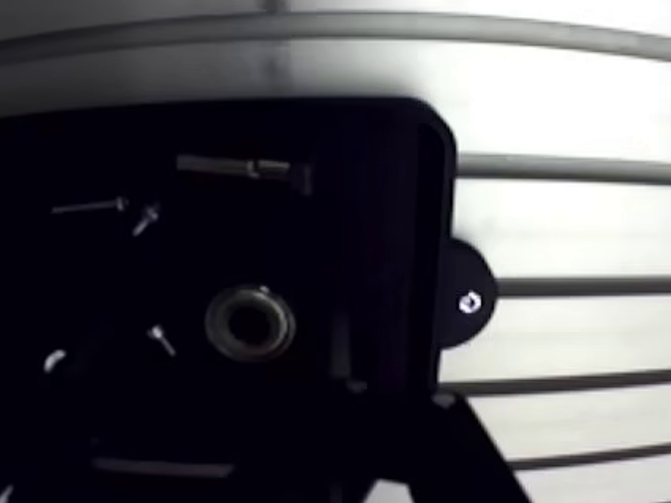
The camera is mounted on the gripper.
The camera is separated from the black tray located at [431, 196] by 21 cm.
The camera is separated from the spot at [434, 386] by 23 cm.
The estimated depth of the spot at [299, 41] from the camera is 20 cm.
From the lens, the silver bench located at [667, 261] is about 23 cm away.
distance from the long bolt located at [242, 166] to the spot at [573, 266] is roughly 13 cm
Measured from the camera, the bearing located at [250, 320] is 23 cm away.
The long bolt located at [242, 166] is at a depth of 20 cm.
